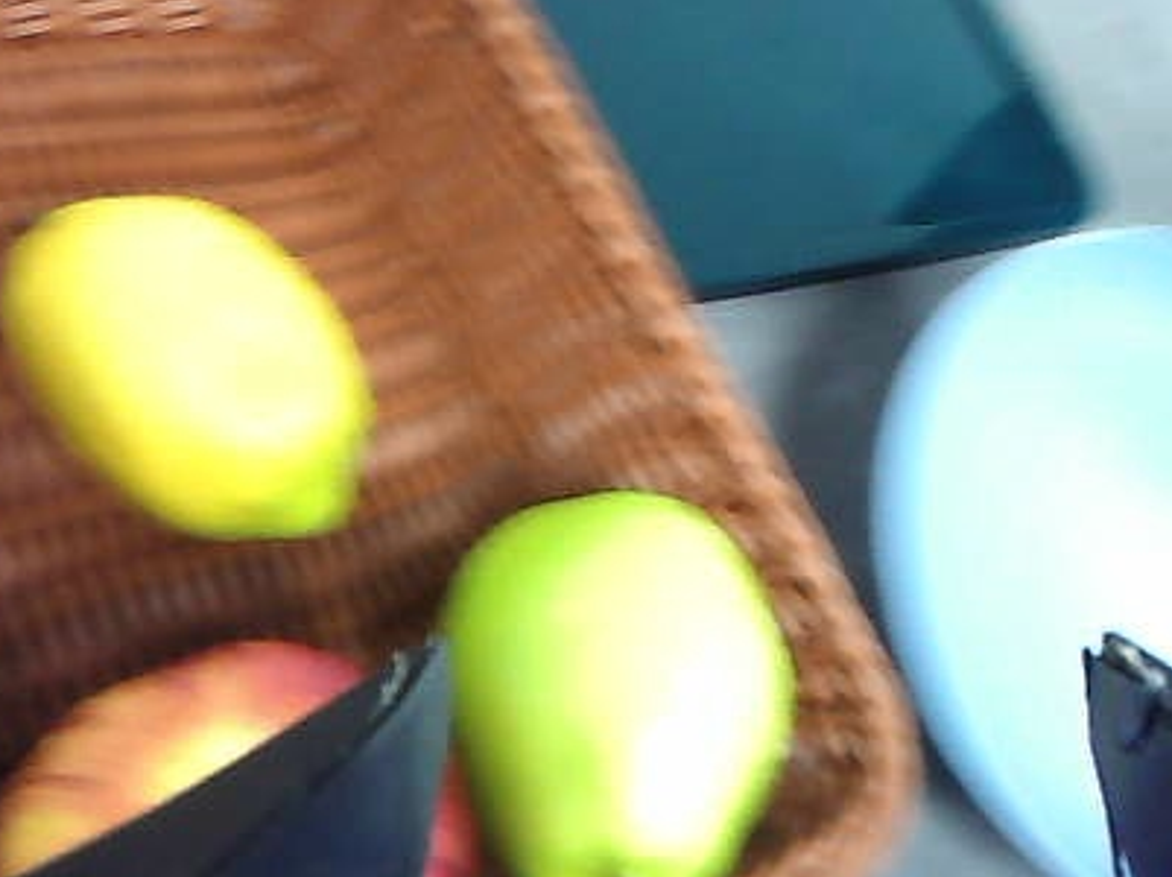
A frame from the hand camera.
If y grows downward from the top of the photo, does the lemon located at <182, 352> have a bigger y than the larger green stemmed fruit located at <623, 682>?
no

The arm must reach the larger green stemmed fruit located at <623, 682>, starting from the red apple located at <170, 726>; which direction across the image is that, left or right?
right

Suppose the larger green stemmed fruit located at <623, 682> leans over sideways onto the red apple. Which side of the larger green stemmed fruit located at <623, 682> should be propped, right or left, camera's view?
left

